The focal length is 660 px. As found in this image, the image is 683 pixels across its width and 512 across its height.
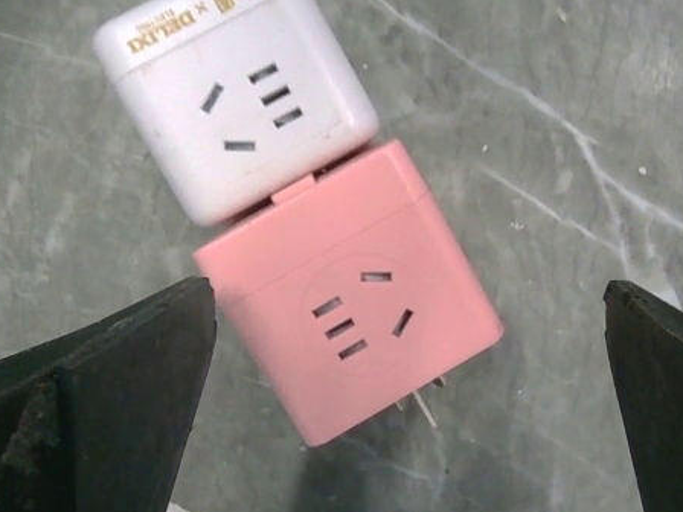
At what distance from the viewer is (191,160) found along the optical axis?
173mm

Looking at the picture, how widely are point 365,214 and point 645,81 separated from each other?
12.9 centimetres

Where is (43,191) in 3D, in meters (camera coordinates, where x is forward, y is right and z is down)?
(0.234, -0.098, -0.022)

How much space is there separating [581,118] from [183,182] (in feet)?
0.451

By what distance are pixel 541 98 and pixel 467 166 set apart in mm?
37

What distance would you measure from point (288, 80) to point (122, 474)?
10.0 centimetres

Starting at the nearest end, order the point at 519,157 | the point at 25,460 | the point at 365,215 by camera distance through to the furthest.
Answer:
the point at 25,460 → the point at 365,215 → the point at 519,157

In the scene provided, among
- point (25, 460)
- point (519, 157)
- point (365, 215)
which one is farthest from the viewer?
point (519, 157)

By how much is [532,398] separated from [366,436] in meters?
0.059

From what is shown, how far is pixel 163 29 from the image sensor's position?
0.169 meters

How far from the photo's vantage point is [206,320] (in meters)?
0.154

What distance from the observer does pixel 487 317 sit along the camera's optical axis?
0.169m

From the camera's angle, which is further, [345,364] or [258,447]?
[258,447]

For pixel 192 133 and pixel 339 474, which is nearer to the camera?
pixel 192 133

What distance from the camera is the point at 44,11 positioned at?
0.762ft

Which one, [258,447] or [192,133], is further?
[258,447]

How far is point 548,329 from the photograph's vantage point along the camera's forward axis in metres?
0.227

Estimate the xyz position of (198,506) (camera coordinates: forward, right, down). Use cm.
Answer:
(23.5, -4.7, 8.4)

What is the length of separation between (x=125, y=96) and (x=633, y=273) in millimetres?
173

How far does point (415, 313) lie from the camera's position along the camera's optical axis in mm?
168

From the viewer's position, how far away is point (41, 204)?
0.234 metres

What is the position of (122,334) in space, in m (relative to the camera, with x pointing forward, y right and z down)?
(0.117, -0.036, 0.013)

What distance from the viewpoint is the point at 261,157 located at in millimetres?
173
